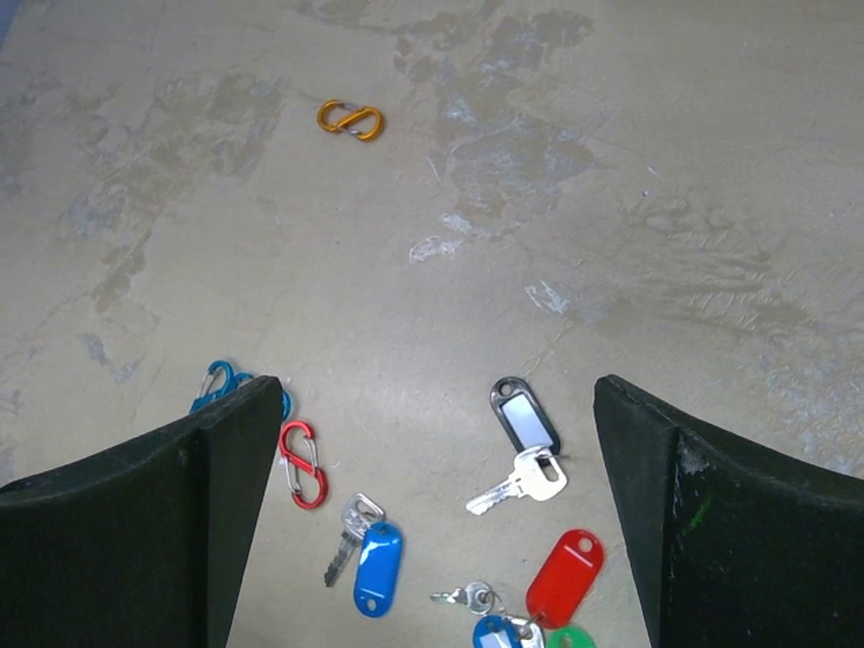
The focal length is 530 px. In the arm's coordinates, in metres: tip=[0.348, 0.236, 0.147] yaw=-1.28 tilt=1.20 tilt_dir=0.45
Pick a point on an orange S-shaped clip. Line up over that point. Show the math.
Orange S-shaped clip: at (358, 114)
Spot straight below the gripper: (536, 427)
Offset right in the picture ~ -0.104 m
Offset up in the picture ~ 0.206 m
Picture right, in the arm's axes = (cos(yaw), sin(yaw)) = (cos(-1.28), sin(-1.28)) = (0.287, -0.958)
Picture up, in the arm's axes = (-sin(yaw), cos(yaw)) = (0.958, 0.287)
Move = offset right * picture right + offset up * picture up = -0.104 * (0.287, -0.958) + 0.206 * (0.958, 0.287) = (0.167, 0.159) m
Target = tip + move = (0.348, 0.236) + (0.167, 0.159) = (0.515, 0.395) m
Length of the move = sqrt(0.167**2 + 0.159**2) = 0.231 m
Lined up to begin with (within 0.02 m)? 0.231 >= 0.02, so no
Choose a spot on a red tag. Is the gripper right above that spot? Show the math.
Red tag: at (569, 573)
Spot straight below the gripper: (536, 427)
Offset right in the picture ~ 0.011 m
Offset up in the picture ~ -0.067 m
Picture right, in the arm's axes = (cos(yaw), sin(yaw)) = (cos(-1.28), sin(-1.28)) = (0.287, -0.958)
Picture up, in the arm's axes = (-sin(yaw), cos(yaw)) = (0.958, 0.287)
Move = offset right * picture right + offset up * picture up = 0.011 * (0.287, -0.958) + (-0.067) * (0.958, 0.287) = (-0.061, -0.030) m
Target = tip + move = (0.348, 0.236) + (-0.061, -0.030) = (0.287, 0.206) m
Length of the move = sqrt((-0.061)**2 + (-0.030)**2) = 0.068 m
Lined up (within 0.02 m)? 0.068 >= 0.02, so no
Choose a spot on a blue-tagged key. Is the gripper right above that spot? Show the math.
Blue-tagged key: at (382, 540)
Spot straight below the gripper: (536, 427)
Offset right in the picture ~ -0.085 m
Offset up in the picture ~ -0.056 m
Picture right, in the arm's axes = (cos(yaw), sin(yaw)) = (cos(-1.28), sin(-1.28)) = (0.287, -0.958)
Picture up, in the arm's axes = (-sin(yaw), cos(yaw)) = (0.958, 0.287)
Move = offset right * picture right + offset up * picture up = -0.085 * (0.287, -0.958) + (-0.056) * (0.958, 0.287) = (-0.078, 0.065) m
Target = tip + move = (0.348, 0.236) + (-0.078, 0.065) = (0.270, 0.301) m
Length of the move = sqrt((-0.078)**2 + 0.065**2) = 0.102 m
Lined up (within 0.02 m)? 0.102 >= 0.02, so no
